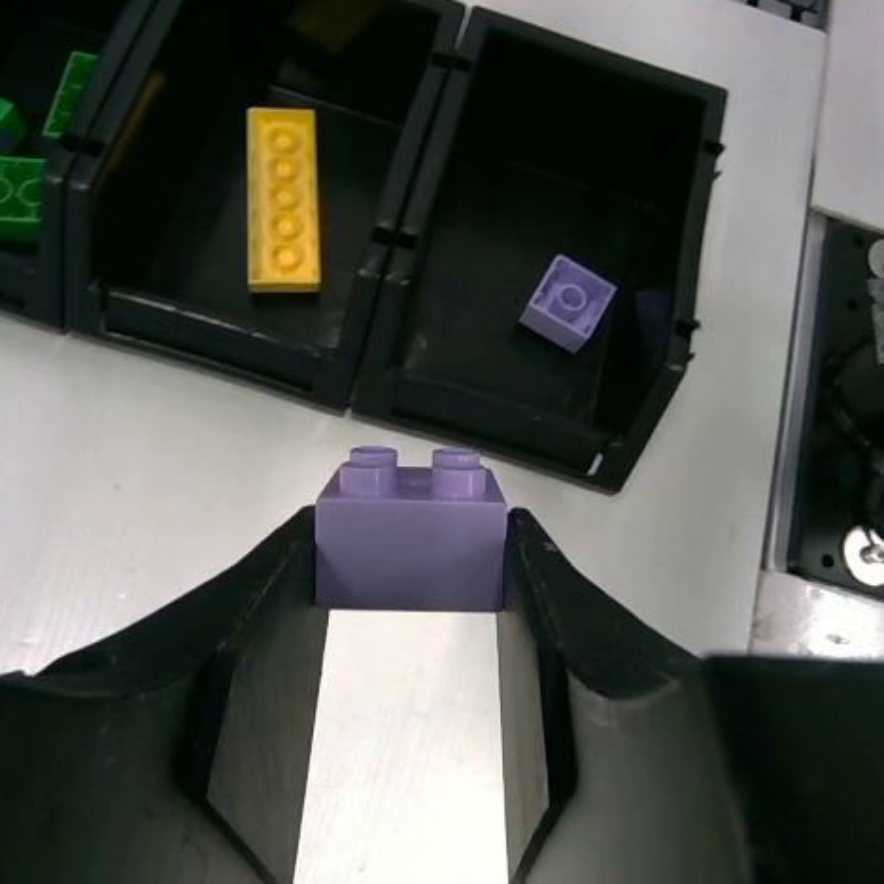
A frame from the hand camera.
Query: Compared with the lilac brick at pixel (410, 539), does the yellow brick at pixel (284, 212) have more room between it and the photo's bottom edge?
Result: Yes.
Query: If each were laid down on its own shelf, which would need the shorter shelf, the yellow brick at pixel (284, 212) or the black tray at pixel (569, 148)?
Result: The yellow brick.
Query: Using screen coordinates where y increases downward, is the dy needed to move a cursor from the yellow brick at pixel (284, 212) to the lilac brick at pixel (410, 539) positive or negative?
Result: Positive.
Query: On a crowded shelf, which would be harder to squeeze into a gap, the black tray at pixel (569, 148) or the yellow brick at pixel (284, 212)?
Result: The black tray.
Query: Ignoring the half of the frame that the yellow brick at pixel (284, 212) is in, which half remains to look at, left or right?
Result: Right.
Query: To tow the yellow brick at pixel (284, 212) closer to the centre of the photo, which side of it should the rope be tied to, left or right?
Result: Right.
